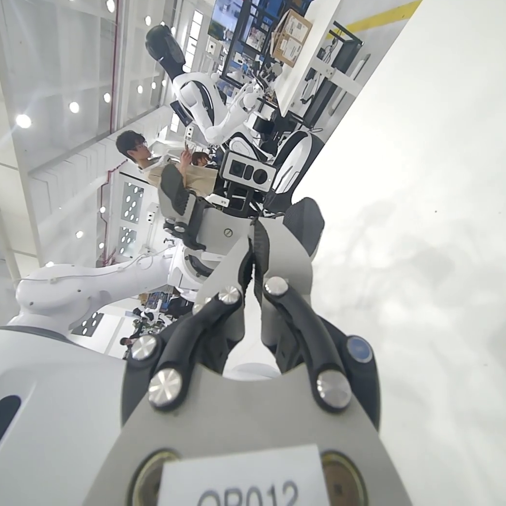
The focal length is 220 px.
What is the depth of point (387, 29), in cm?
160.9
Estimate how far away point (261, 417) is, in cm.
5.2
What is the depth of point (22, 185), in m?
3.20
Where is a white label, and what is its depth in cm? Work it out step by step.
Position in the image: (240, 473)
Edges: (161, 475), (323, 475)
Size in pixels = 323 - 161 = 162 px
Real size ≈ 3.2 cm
Distance from the camera = focal length × real size / size in pixels = 220 × 3.2 / 162 = 4.3 cm
